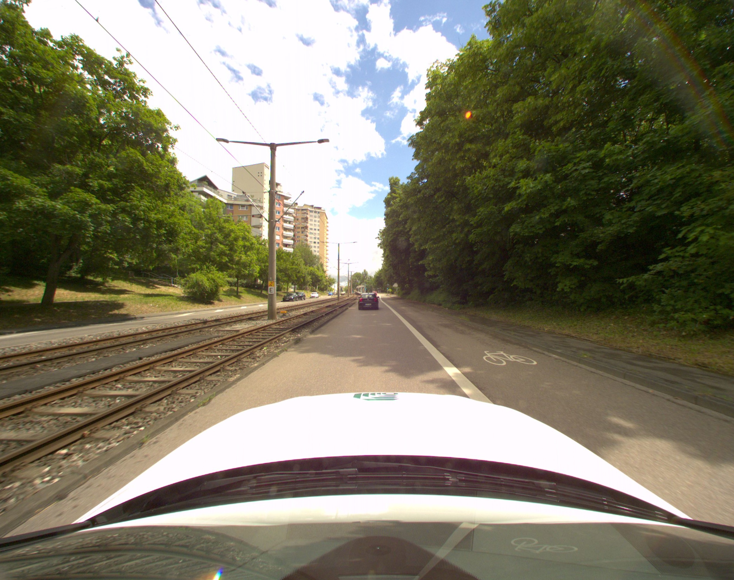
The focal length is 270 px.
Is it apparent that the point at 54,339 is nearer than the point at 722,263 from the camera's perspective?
No

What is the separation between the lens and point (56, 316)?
14.6 m

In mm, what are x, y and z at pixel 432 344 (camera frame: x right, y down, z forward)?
(1676, 1556, 7669)

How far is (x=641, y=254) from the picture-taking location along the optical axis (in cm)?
970

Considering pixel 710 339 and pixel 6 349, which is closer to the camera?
pixel 710 339

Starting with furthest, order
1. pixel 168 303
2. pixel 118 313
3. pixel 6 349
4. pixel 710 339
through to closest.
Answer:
pixel 168 303 → pixel 118 313 → pixel 6 349 → pixel 710 339

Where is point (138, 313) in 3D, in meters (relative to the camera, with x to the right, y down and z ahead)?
(-16.32, 1.72, 19.18)

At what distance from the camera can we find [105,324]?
13590 millimetres

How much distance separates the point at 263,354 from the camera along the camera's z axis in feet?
22.2

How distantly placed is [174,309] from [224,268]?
970cm

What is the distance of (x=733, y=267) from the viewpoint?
5.56 metres

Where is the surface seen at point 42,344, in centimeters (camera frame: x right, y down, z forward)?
(-917, 154, 764)

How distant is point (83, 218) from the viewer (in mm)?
11734

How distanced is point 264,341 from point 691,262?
10.6m

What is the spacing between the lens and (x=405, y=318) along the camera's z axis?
1540 centimetres

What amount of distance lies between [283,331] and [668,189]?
12.4 meters

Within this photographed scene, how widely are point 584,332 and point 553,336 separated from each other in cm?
95

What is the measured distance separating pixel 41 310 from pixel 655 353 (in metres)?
25.3

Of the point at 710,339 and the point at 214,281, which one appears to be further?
the point at 214,281

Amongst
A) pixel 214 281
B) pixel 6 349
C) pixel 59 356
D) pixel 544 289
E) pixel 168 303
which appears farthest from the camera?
pixel 214 281

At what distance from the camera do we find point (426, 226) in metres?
18.0

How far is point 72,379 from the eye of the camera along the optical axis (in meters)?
4.89

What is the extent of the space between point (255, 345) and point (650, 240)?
42.0 ft
